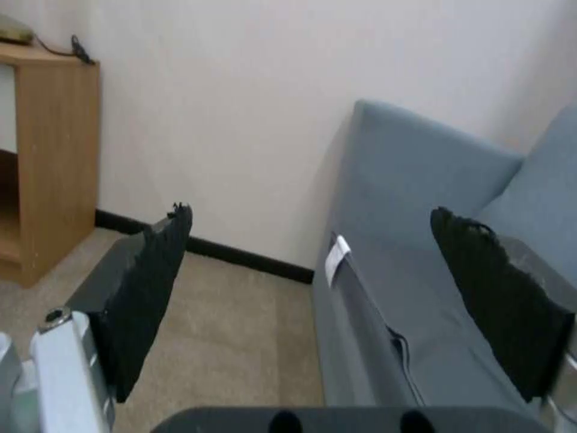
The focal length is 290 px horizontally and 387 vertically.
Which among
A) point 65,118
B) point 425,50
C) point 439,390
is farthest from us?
point 425,50

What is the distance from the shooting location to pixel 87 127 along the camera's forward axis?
0.914 m

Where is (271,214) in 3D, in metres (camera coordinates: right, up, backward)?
(-0.067, 0.006, -1.123)

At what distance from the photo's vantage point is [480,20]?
3.140 ft

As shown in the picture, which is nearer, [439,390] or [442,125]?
[439,390]

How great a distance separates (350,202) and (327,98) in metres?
0.286

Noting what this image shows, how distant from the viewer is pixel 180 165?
1045 mm

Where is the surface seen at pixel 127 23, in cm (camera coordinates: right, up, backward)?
(-50.3, 45.1, -90.8)

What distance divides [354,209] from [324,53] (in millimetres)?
399

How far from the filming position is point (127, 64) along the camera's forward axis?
3.088 feet

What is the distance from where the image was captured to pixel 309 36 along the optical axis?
3.123 feet

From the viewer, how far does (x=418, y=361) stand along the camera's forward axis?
1.481ft

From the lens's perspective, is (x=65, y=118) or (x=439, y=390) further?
(x=65, y=118)

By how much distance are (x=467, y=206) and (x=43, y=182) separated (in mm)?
1251

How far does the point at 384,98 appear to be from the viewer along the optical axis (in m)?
1.027

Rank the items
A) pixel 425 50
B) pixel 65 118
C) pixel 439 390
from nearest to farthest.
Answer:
pixel 439 390 → pixel 65 118 → pixel 425 50

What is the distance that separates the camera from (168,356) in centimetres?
74.1

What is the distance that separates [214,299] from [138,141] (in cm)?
48.8

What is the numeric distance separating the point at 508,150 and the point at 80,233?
1.428 meters

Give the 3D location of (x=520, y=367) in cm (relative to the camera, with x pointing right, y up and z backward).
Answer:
(6.7, -3.3, -8.5)

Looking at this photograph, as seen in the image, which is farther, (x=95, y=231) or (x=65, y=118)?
(x=95, y=231)

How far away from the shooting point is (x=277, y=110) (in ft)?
3.337

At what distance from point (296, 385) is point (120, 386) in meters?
0.784
